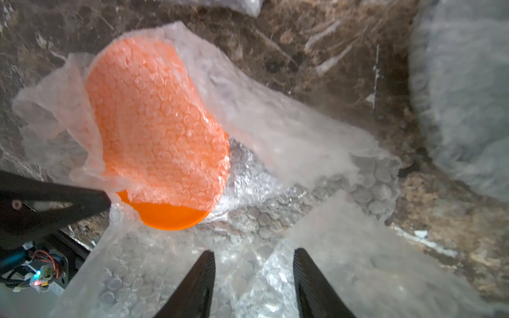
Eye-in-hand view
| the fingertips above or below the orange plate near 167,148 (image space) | below |
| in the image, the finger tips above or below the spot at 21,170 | below |
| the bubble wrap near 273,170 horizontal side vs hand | right |
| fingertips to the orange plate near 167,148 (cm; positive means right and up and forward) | -7, 3, 7 |
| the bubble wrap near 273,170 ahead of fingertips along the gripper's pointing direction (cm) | 6 |
